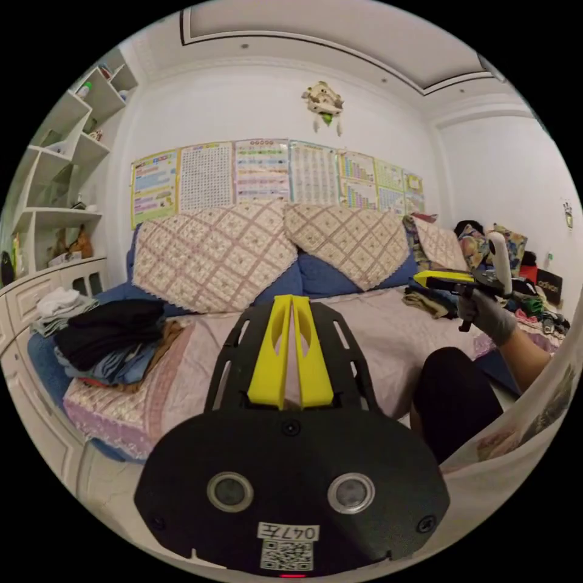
Relative to the camera, the spot at pixel (170, 173) sits at a depth of 1.22 metres.
The range from the camera to the spot at pixel (344, 216) is 1.36 metres.
The z-distance from the camera to the spot at pixel (413, 347) is 0.66 metres.
Looking through the camera, the spot at pixel (314, 252) is about 1.30 metres away.
The spot at pixel (433, 215) lies at a distance from the spot at pixel (381, 382) of about 2.67 metres.
The z-distance from the camera to the spot at pixel (433, 215) is 1.85 metres.
The spot at pixel (381, 382) sits 0.51 metres from the camera.
